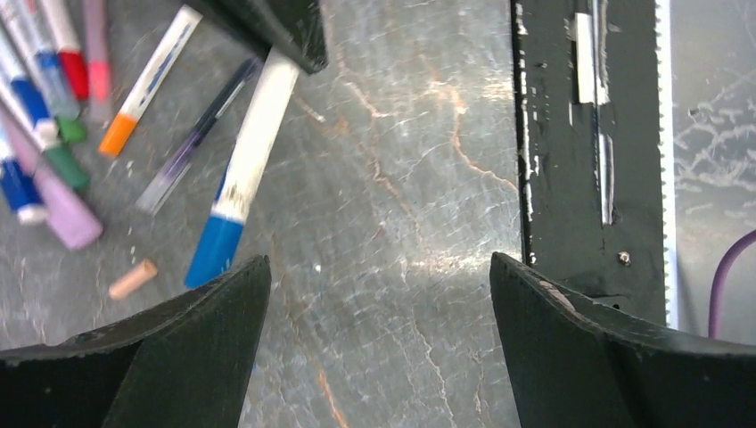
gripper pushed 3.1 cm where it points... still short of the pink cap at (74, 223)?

yep

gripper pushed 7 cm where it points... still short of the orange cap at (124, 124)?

yep

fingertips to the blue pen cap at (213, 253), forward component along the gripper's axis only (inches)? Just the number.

0.2

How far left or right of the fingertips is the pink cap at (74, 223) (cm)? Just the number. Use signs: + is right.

-20.2

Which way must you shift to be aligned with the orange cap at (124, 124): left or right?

left

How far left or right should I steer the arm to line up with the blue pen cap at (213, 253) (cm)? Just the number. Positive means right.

-6.6

